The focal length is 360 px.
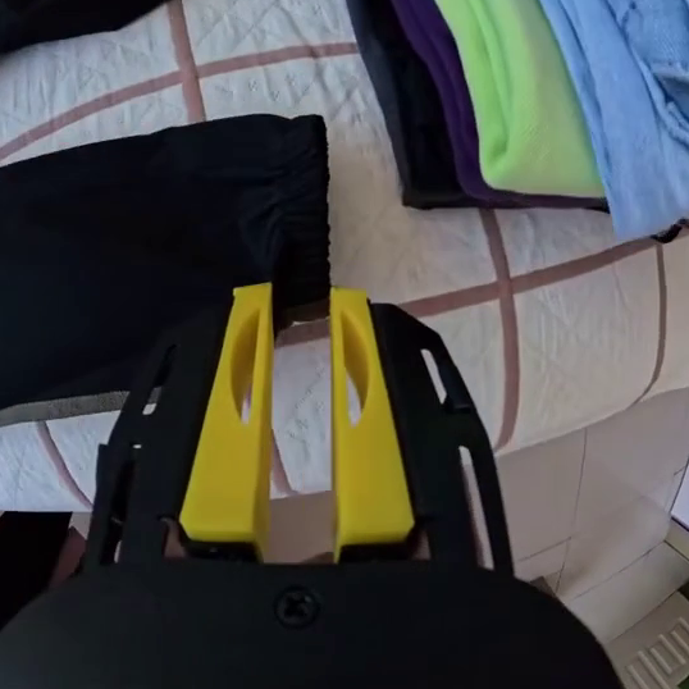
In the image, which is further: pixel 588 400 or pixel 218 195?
pixel 588 400

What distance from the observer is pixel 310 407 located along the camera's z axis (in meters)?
0.232

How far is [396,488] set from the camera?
0.226 ft

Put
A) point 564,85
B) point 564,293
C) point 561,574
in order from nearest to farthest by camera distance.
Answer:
point 564,85
point 564,293
point 561,574

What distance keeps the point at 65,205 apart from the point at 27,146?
8.8 cm

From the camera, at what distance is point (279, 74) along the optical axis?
192 millimetres

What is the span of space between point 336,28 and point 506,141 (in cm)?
17.2

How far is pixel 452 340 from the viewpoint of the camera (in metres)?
0.234

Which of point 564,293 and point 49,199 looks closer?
point 49,199

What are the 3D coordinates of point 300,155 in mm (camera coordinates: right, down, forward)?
(-21, -98, 170)

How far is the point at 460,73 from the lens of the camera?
5.81 inches

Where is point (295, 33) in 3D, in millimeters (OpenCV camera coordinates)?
(-27, -210, 187)

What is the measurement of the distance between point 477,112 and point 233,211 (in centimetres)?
13.2

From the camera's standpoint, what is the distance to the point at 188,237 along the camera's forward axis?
0.178m

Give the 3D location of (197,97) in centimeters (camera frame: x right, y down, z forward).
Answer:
(-9.1, -16.1, 18.7)

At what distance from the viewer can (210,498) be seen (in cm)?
6.2

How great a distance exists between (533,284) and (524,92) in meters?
0.166

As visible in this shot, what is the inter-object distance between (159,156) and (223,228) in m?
0.065

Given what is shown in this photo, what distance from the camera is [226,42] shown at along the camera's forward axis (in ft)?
0.597

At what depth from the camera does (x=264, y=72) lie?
19.0cm

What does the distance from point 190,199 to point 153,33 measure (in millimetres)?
145

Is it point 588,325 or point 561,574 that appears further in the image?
point 561,574

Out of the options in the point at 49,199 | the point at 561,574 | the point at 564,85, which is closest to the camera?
the point at 564,85
